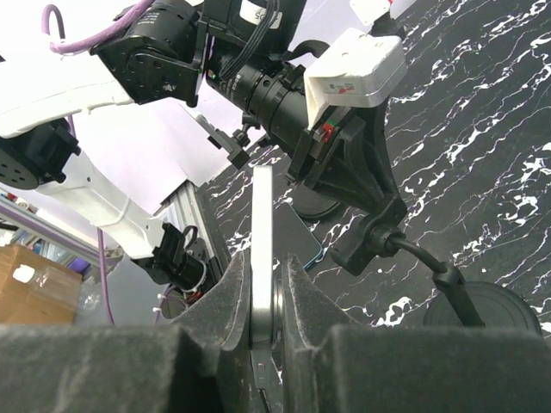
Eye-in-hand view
How far away from the viewer does pixel (268,201) sit?
[A] 8.7 cm
[B] 12.8 cm
B
Where along the depth axis is pixel (495,127), counting from the camera?
[A] 52.6 cm
[B] 233.2 cm
[C] 142.0 cm
[D] 86.4 cm
A
Is it pixel (283,84) or pixel (460,84) that's closer to the camera?
[A] pixel (460,84)
[B] pixel (283,84)
B
How far off is pixel (80,84) from whoever took this picture?
[A] 16.8 cm
[B] 33.1 cm
[C] 65.0 cm
B
How far is pixel (509,251) from me, looking through this camera?
[A] 25.0 cm
[B] 121.7 cm
[C] 42.4 cm
[D] 71.8 cm
C
Calculate the distance from pixel (495,127) to pixel (80,84).
[A] 52.4 cm
[B] 23.8 cm
A
Depth estimate for pixel (160,231), please.
[A] 388.7 cm
[B] 113.2 cm
[C] 209.7 cm
[D] 61.1 cm
D
Give an estimate of the distance between pixel (283,84) and pixel (509,251).
[A] 49.6 cm
[B] 75.3 cm
[C] 32.6 cm
C
